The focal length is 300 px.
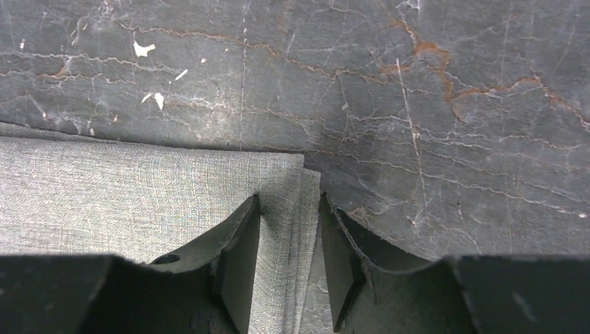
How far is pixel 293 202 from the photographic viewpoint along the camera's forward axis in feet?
0.49

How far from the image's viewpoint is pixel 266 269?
15.6cm

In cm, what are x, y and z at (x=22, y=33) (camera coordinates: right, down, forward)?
(-13.6, -6.8, 15.0)

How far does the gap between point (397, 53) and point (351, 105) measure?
0.03 m

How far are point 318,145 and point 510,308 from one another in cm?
12.1

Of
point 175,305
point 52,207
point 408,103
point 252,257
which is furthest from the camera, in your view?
point 52,207

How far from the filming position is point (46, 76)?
15.4cm

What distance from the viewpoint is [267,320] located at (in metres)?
0.16

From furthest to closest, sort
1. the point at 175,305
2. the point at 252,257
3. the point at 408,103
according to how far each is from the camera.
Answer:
the point at 408,103, the point at 252,257, the point at 175,305

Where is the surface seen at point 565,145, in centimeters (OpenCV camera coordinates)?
(12.6, -1.0, 13.8)

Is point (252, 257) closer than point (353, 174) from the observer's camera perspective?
Yes

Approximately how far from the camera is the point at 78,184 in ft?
0.51

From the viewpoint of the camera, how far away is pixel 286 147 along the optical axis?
0.15 m

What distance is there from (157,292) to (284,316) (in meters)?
0.14

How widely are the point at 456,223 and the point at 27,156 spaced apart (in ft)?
0.74

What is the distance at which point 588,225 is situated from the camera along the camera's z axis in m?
0.14

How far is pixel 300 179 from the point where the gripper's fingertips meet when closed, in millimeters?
12

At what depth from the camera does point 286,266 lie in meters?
0.15

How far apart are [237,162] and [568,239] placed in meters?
0.17

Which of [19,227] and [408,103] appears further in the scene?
[19,227]

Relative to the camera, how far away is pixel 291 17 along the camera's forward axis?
0.449 ft

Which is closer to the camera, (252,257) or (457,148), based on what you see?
(252,257)

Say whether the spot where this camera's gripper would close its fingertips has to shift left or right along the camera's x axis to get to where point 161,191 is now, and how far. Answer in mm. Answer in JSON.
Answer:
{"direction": "left", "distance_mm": 66}

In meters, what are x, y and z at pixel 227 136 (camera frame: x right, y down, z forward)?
(-0.033, -0.016, 0.151)

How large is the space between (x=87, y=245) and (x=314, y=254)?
0.13 metres

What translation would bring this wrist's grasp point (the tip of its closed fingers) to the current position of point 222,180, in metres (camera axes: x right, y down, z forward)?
(-0.033, -0.011, -0.001)

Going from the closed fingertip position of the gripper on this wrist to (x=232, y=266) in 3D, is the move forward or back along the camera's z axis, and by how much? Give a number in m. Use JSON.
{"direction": "back", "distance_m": 0.071}
